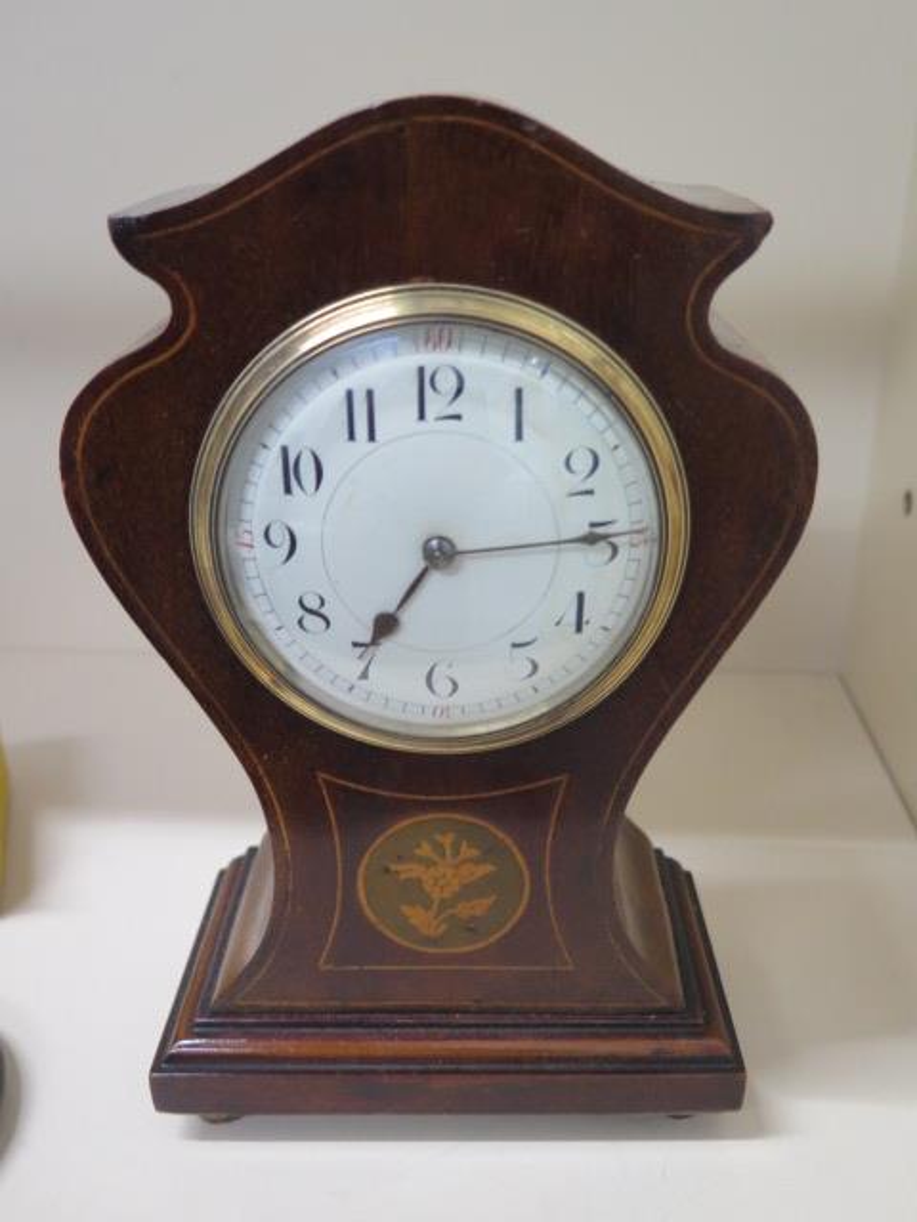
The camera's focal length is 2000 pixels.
Is the width of the brass bezel @ (491, 316) above 20 centimetres? Yes or no? no
What's the real length of the stepped clock base @ (449, 1045), longest dimension? Reply in plain English. My estimate is 14.2 centimetres.
check: width of the circular inlay medallion @ (444, 883) < 3 centimetres? Yes or no? no
